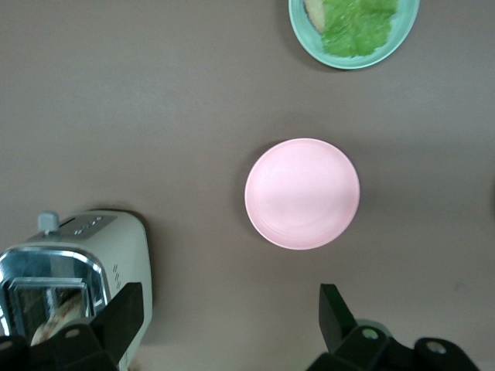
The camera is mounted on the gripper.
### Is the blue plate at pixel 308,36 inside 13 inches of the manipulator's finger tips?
no

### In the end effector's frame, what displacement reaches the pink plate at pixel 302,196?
right: 4.1 inches, up: 0.6 inches, forward: 15.0 inches

